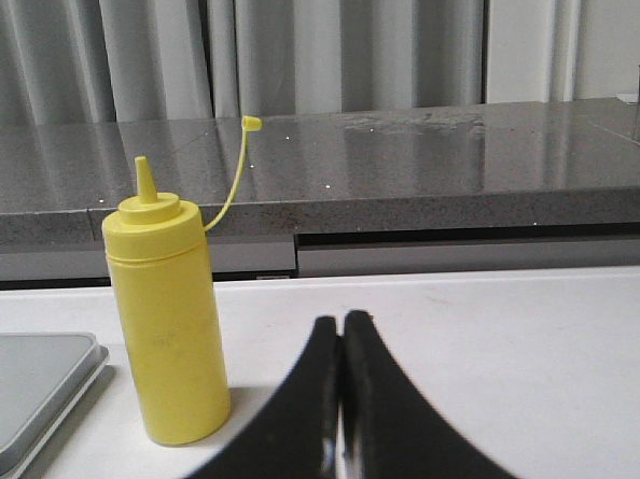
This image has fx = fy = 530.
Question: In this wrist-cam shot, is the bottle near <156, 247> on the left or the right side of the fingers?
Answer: My answer: left.

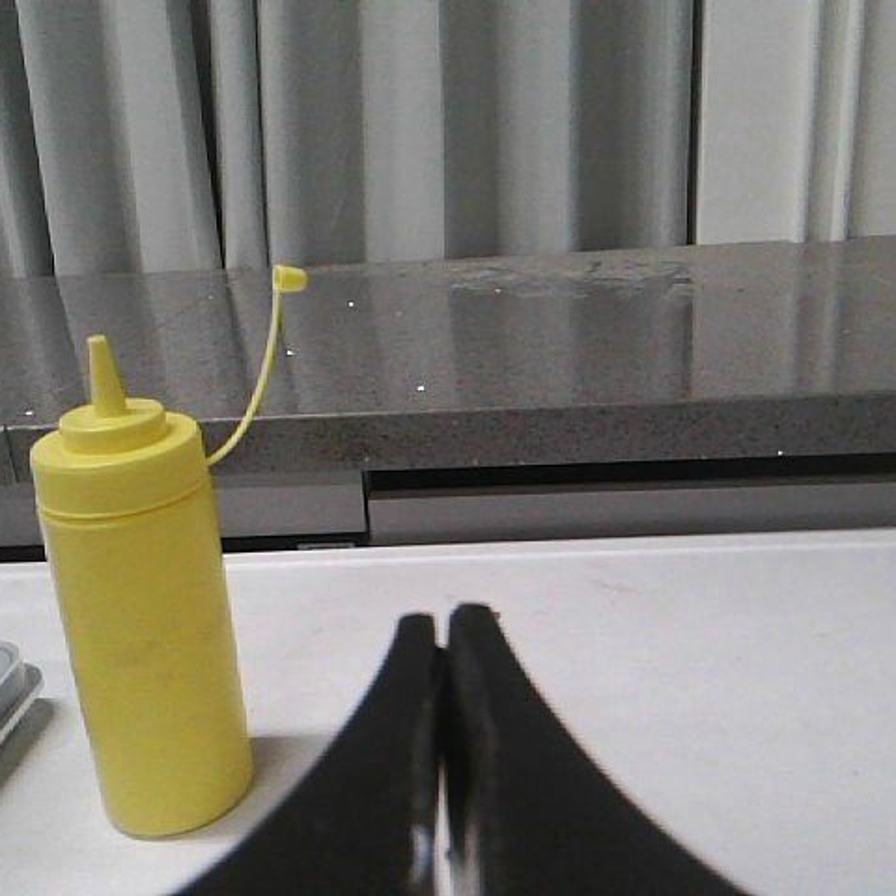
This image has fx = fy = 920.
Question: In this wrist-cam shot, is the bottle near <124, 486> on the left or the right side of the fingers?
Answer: My answer: left.

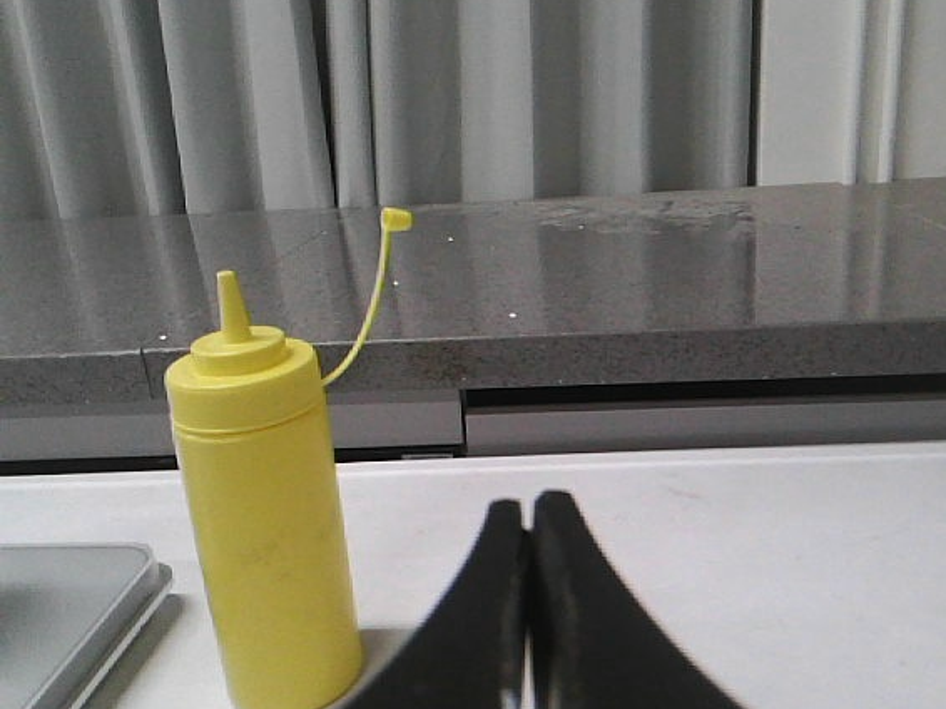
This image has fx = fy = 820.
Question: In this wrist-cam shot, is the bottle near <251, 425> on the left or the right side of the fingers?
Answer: My answer: left.

